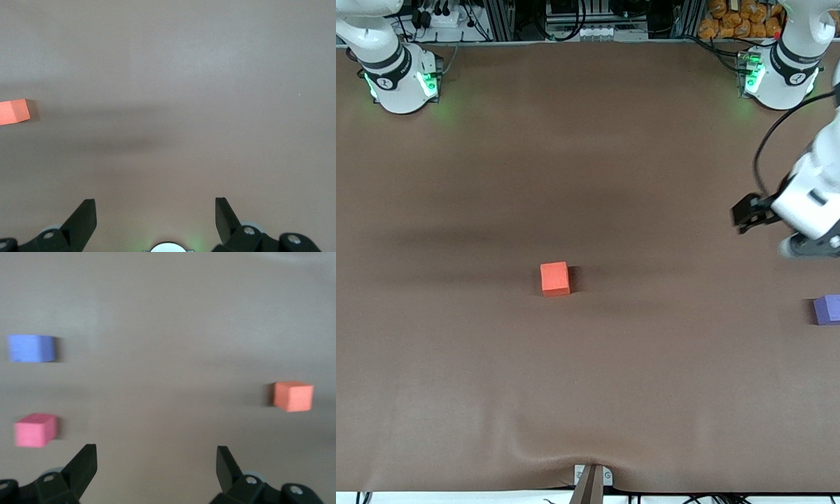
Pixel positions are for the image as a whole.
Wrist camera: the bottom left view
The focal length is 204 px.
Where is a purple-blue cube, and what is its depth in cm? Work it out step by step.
Pixel: (31, 348)
Edges: (32, 334), (32, 362)
Span in pixels = 362 - 334 = 28 px
True span ~ 5.9 cm
Distance = focal length * true span / span in pixels = 204 * 5.9 / 28 = 43.0 cm
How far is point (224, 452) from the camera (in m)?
0.137
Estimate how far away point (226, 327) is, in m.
0.507
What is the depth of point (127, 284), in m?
0.474
